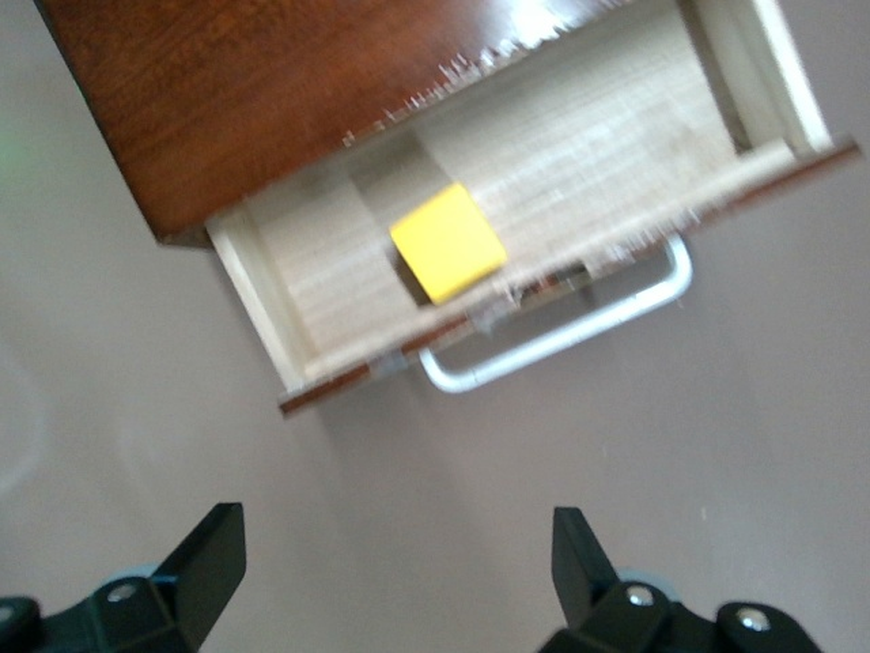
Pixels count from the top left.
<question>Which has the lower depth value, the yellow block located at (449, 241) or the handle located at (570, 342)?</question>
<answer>the yellow block</answer>
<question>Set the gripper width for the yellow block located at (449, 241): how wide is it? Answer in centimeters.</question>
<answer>about 4.9 cm</answer>
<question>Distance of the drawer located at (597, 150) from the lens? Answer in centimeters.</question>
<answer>about 32.3 cm</answer>
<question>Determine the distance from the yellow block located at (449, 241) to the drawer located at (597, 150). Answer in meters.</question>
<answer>about 0.116 m</answer>
